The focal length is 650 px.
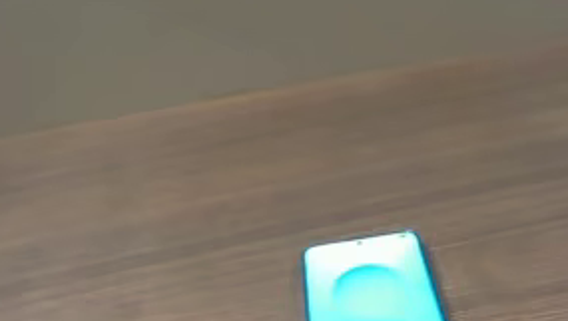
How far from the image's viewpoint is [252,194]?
0.462 m

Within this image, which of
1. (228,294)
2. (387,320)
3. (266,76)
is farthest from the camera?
(266,76)

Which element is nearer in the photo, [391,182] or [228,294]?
[228,294]

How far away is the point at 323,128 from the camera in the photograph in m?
0.534

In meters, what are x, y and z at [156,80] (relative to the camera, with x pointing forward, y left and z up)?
(0.613, 0.121, 0.076)

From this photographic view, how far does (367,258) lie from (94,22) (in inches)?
13.82

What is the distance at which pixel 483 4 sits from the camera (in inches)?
23.69

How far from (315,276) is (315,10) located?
0.990ft

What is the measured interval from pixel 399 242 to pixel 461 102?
0.195m

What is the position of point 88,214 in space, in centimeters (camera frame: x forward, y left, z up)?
(47.6, 14.4, -4.0)

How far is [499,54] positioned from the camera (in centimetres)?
60.6

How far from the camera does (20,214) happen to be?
0.493 meters

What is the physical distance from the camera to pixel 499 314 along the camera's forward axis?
0.328m

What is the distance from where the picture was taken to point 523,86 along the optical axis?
0.541m

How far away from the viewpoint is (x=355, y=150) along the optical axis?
19.40 inches

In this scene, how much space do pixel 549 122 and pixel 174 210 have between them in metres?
0.286

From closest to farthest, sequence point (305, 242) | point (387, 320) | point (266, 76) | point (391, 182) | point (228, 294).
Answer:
point (387, 320)
point (228, 294)
point (305, 242)
point (391, 182)
point (266, 76)

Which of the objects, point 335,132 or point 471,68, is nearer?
point 335,132

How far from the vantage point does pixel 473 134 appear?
0.486 m

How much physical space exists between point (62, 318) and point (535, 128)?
13.87 inches

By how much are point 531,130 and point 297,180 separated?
0.177 m

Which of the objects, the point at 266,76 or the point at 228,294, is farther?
the point at 266,76

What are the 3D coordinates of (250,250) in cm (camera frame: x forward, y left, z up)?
(40.7, 2.1, -5.6)
